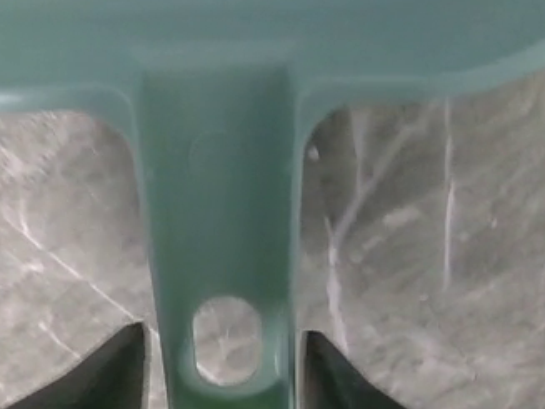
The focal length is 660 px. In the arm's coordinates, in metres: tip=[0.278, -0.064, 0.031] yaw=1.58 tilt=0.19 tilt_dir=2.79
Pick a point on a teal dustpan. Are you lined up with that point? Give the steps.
Teal dustpan: pixel (207, 4)
Going straight down, the gripper lands at: (225, 343)
Gap right in the picture ≈ -0.002 m
Gap up in the picture ≈ 0.072 m
Picture right, in the arm's axes = (cos(yaw), sin(yaw)) = (cos(1.58), sin(1.58)) = (-0.009, 1.000)
Picture up, in the arm's axes = (-sin(yaw), cos(yaw)) = (-1.000, -0.009)
Move = gap right × picture right + gap up × picture up = -0.002 × (-0.009, 1.000) + 0.072 × (-1.000, -0.009) = (-0.072, -0.003) m
New position = tip + move = (0.278, -0.064) + (-0.072, -0.003) = (0.206, -0.067) m
Distance to move = √((-0.072)² + (-0.003)²) = 0.072 m
Lined up (within 0.02 m)? 0.072 ≥ 0.02, so no
